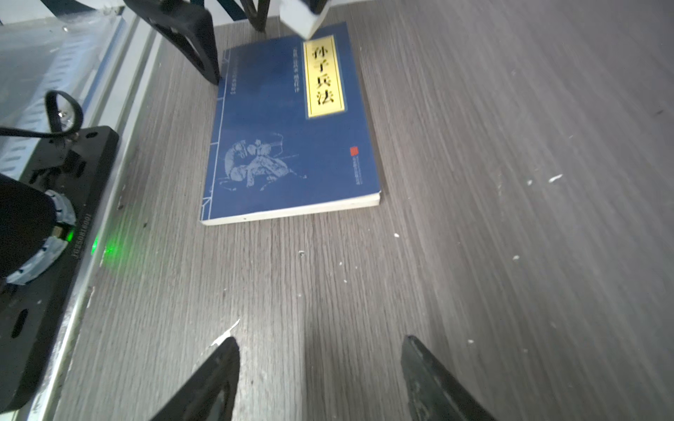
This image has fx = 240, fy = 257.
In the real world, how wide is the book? 12.8 cm
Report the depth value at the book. 18.0 cm or so.
